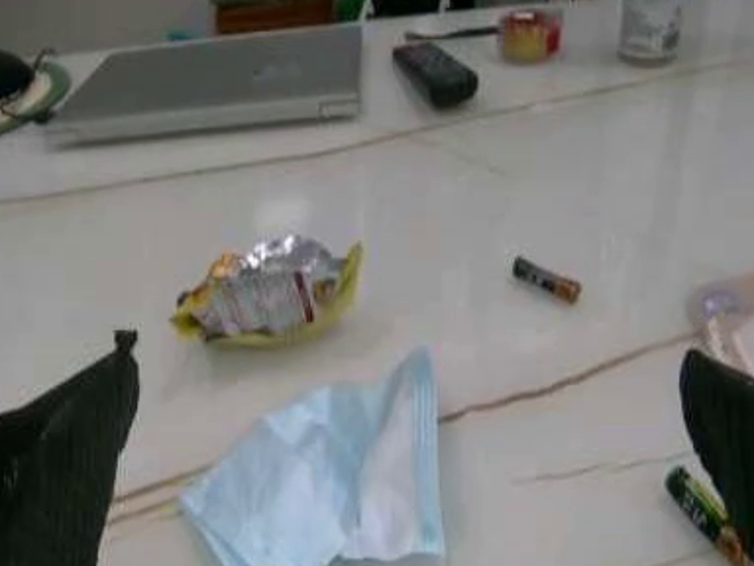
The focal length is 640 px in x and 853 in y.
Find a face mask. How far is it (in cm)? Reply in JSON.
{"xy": [323, 498], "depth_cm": 28.7}
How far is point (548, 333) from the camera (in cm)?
37.9
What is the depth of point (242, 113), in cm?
60.3
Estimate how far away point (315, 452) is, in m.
0.30
